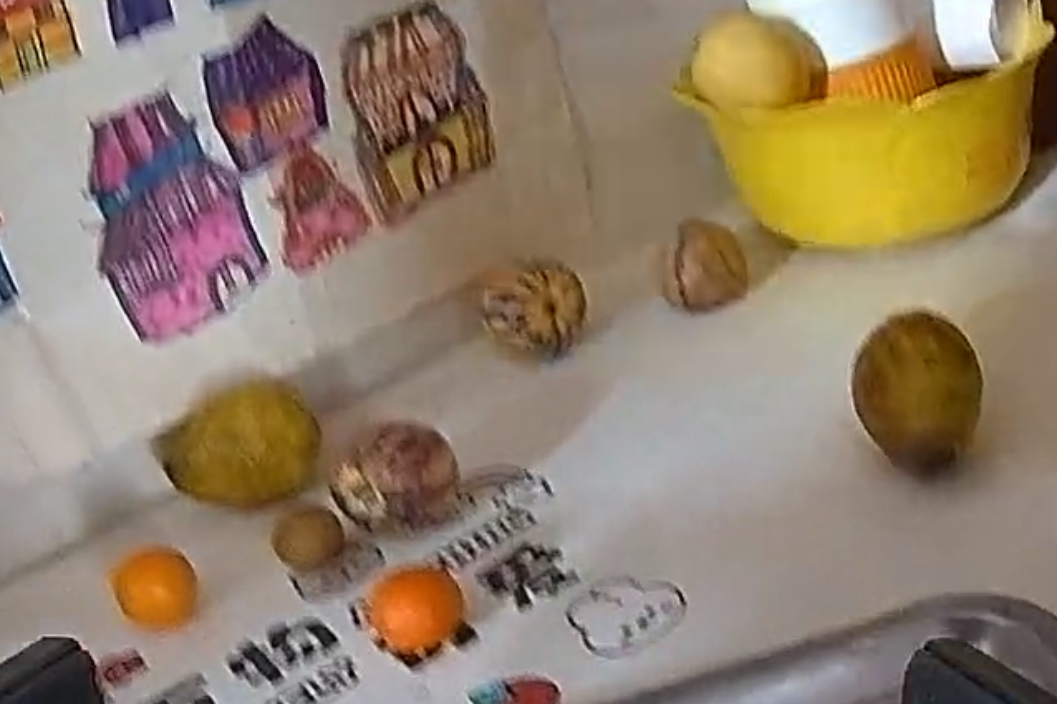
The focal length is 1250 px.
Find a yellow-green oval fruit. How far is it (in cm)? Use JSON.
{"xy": [915, 371], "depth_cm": 44.8}
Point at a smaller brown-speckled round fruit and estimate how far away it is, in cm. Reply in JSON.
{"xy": [703, 267], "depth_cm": 62.7}
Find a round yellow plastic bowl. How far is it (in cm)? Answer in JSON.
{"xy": [832, 171], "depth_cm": 59.9}
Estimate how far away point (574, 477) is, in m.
0.527
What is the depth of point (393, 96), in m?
0.618
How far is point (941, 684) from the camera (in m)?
0.120
